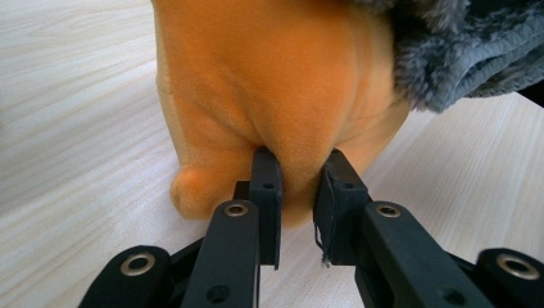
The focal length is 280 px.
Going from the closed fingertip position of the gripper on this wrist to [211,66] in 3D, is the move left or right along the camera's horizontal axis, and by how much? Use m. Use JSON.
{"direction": "left", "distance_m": 0.030}

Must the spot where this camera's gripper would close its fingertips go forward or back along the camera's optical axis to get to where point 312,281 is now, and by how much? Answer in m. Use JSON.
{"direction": "forward", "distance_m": 0.025}

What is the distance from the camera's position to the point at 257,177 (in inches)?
3.16

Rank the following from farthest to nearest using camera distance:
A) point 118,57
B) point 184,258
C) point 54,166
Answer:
1. point 118,57
2. point 54,166
3. point 184,258

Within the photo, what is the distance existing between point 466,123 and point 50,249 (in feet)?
1.014

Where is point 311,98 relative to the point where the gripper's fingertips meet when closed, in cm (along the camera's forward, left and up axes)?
(-2.2, -0.3, 2.6)

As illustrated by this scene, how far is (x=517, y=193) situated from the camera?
210mm

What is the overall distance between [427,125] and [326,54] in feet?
0.612

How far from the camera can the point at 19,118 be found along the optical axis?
0.511 feet

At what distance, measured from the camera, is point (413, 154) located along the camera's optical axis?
21.0 centimetres

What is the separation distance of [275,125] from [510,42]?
7.9cm

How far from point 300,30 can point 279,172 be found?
45 mm

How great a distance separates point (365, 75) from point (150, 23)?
0.683 ft

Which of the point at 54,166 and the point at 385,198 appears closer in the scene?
the point at 54,166

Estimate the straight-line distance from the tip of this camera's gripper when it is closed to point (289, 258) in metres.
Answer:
0.055

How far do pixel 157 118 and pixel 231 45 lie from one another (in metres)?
0.107

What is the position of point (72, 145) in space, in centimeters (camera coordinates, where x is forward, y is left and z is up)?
(15.3, 11.1, 0.5)

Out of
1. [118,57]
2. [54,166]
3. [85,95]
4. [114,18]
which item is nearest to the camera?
[54,166]

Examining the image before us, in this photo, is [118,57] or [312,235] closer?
[312,235]

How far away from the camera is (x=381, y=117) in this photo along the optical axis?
9.9 cm

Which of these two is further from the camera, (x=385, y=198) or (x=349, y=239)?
(x=385, y=198)

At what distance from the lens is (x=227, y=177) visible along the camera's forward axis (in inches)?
4.13

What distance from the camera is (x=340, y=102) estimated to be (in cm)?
8.5

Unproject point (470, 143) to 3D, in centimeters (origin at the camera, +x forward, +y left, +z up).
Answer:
(23.4, -16.8, 0.9)

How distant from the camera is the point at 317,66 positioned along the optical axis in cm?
8.9

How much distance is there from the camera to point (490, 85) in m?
0.104

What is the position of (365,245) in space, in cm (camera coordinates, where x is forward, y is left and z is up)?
(7.2, -2.4, -2.4)
